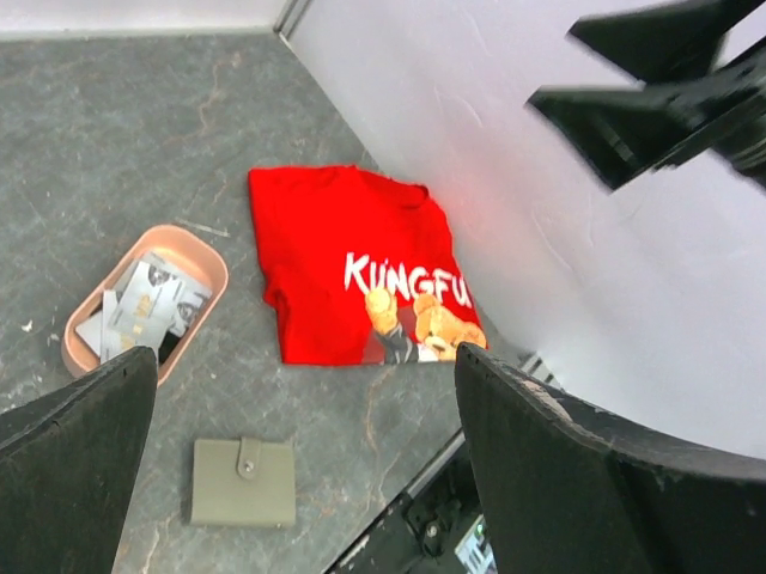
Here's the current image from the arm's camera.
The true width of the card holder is 10.0 centimeters.
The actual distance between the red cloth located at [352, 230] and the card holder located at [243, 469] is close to 37.8 centimeters.
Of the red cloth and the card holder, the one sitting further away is the red cloth.
